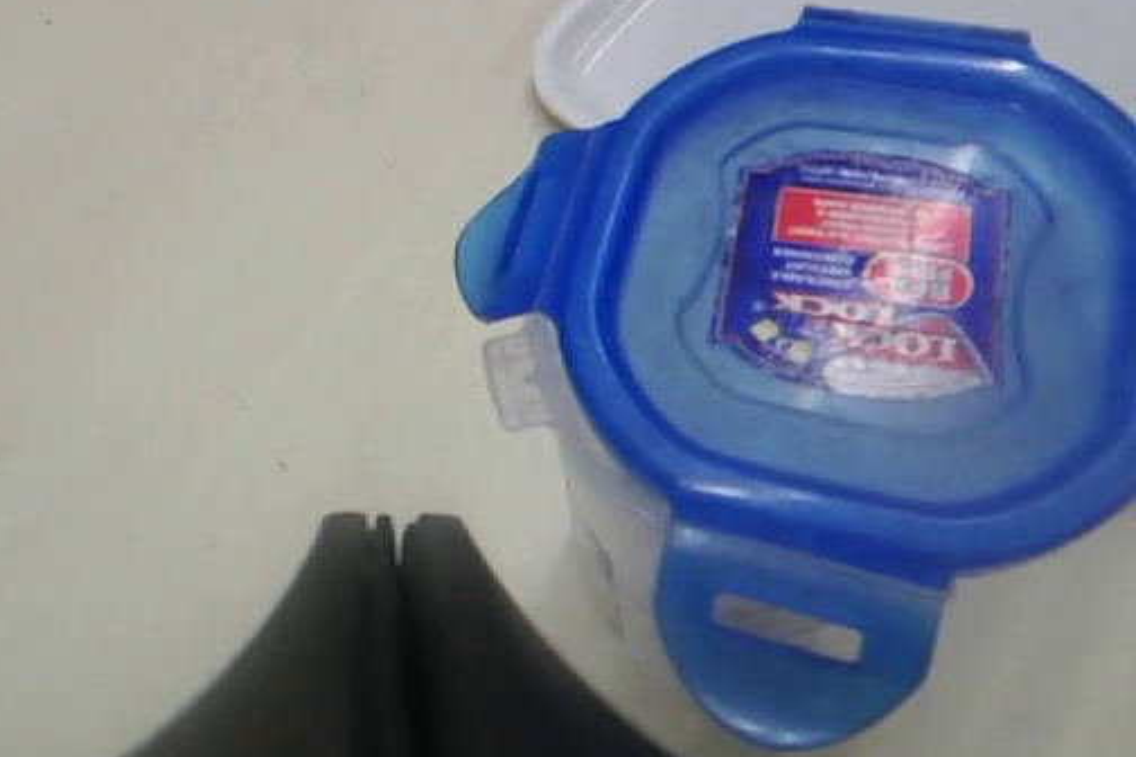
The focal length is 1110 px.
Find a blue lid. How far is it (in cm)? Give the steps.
Pixel: (832, 278)
Edges: (710, 56), (1000, 562)
Span in the image = √((1000 - 710)² + (562 - 56)²) = 583 px
Actual span ≈ 8.3 cm
Depth = focal length · actual span / span in the image = 1110 · 8.3 / 583 = 15.8 cm
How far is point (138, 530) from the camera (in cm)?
34.3
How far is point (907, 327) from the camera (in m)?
0.150
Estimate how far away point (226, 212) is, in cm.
38.6
